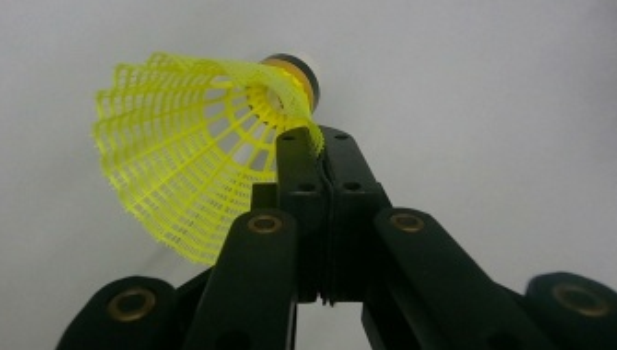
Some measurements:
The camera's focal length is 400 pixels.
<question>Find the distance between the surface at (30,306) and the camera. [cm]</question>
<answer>15.5 centimetres.</answer>
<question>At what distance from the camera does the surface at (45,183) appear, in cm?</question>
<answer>16.2 centimetres.</answer>
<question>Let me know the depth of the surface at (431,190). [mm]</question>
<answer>199 millimetres.</answer>
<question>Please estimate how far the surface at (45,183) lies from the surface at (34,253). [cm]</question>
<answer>2.9 centimetres.</answer>
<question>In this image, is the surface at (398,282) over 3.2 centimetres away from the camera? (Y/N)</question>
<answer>Y.</answer>
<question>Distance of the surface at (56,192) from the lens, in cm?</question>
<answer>16.3 centimetres.</answer>
